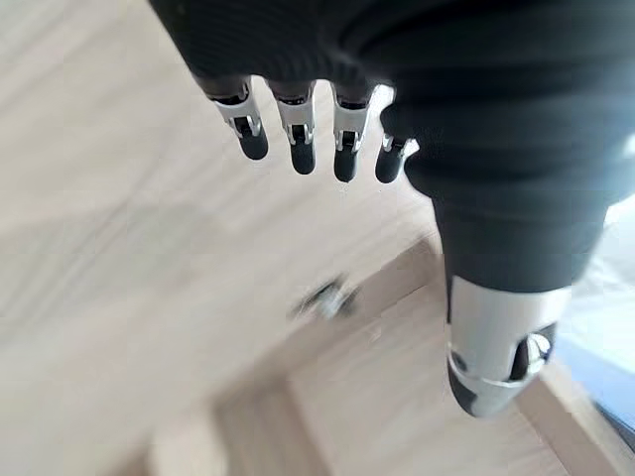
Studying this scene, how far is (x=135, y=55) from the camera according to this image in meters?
0.135

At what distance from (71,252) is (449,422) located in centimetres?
59.9

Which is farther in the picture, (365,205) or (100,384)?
(100,384)

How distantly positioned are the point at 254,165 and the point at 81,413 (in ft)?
0.992

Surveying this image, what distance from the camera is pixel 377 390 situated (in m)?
0.602

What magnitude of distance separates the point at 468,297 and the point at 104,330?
0.265 metres

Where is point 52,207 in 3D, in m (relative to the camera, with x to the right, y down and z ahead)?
(-0.145, -0.025, 0.165)

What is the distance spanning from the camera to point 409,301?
1.996 ft

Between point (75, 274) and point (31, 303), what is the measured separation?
0.037 meters

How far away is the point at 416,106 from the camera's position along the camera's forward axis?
0.190 feet

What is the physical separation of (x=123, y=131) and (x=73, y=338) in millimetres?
171

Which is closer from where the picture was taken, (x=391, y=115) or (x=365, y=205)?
(x=391, y=115)

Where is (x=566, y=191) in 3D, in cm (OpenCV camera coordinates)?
(4.1, -1.1, 5.4)

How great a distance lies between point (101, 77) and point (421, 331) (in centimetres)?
57.8

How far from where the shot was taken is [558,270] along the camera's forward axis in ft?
0.215

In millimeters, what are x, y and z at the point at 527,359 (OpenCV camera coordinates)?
(51, 27, 80)

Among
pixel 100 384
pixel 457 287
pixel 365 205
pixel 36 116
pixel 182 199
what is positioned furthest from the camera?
pixel 100 384

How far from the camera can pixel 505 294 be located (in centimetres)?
7.1

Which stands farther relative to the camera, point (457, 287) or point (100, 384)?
point (100, 384)

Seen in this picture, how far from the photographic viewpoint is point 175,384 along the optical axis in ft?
1.089

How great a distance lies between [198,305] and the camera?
0.260 metres

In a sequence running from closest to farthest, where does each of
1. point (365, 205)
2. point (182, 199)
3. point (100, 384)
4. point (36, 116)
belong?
point (36, 116) → point (182, 199) → point (365, 205) → point (100, 384)

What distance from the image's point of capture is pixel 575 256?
0.210 feet
